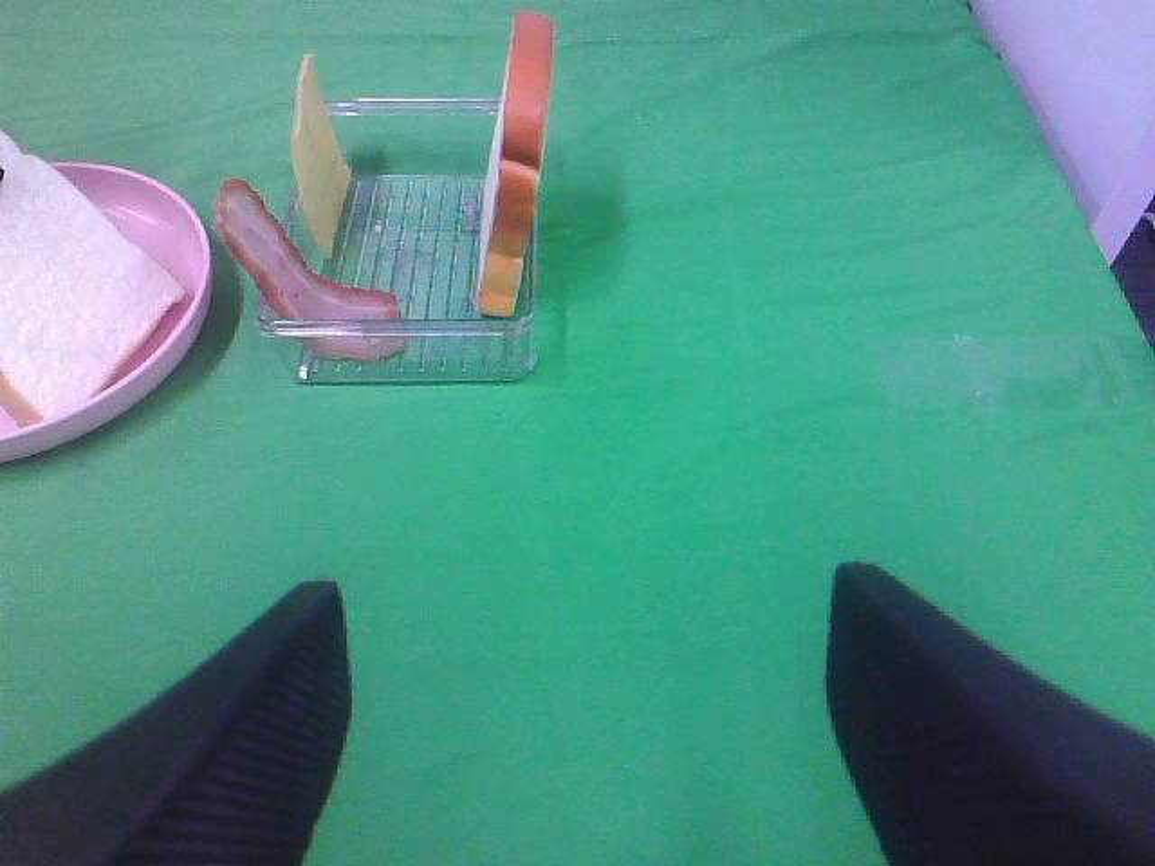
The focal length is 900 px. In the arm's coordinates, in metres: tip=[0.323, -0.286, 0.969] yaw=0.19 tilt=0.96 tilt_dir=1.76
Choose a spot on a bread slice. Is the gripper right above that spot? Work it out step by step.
Bread slice: at (85, 296)
Going straight down, the gripper lands: below the picture
Error right in the picture ≈ -0.244 m
Error up in the picture ≈ 0.267 m
Picture right, in the arm's axes = (cos(yaw), sin(yaw)) = (cos(0.19), sin(0.19)) = (0.982, 0.189)
Picture up, in the arm's axes = (-sin(yaw), cos(yaw)) = (-0.189, 0.982)
Move = error right · picture right + error up · picture up = -0.244 · (0.982, 0.189) + 0.267 · (-0.189, 0.982) = (-0.290, 0.216) m
Goal = tip + move = (0.323, -0.286) + (-0.290, 0.216) = (0.033, -0.070) m
Length of the move = √((-0.290)² + 0.216²) = 0.362 m
Lined up (within 0.02 m)? 0.362 ≥ 0.02, so no
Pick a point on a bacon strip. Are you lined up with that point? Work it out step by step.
Bacon strip: at (298, 293)
Going straight down, the gripper lands: below the picture
Error right in the picture ≈ -0.131 m
Error up in the picture ≈ 0.256 m
Picture right, in the arm's axes = (cos(yaw), sin(yaw)) = (cos(0.19), sin(0.19)) = (0.982, 0.189)
Picture up, in the arm's axes = (-sin(yaw), cos(yaw)) = (-0.189, 0.982)
Move = error right · picture right + error up · picture up = -0.131 · (0.982, 0.189) + 0.256 · (-0.189, 0.982) = (-0.177, 0.227) m
Goal = tip + move = (0.323, -0.286) + (-0.177, 0.227) = (0.146, -0.059) m
Length of the move = √((-0.177)² + 0.227²) = 0.288 m
Lined up (within 0.02 m)? 0.288 ≥ 0.02, so no
